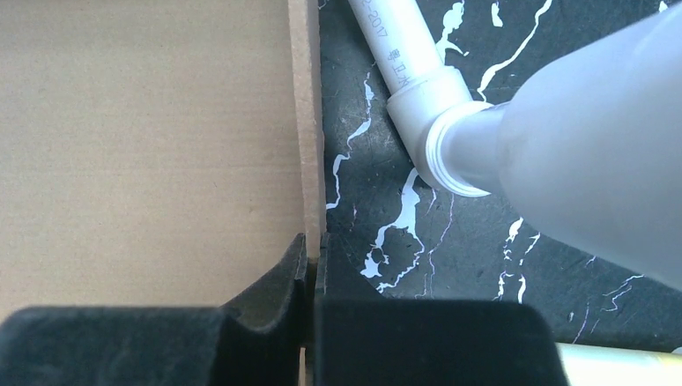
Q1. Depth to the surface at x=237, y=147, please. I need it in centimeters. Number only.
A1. 16.8

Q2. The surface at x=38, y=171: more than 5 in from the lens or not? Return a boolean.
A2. True

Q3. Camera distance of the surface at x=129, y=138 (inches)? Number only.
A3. 6.7

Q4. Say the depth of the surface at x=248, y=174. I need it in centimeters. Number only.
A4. 17.0

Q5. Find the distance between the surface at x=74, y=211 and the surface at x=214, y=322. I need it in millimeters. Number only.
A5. 187

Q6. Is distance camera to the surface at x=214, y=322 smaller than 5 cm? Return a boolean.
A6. True

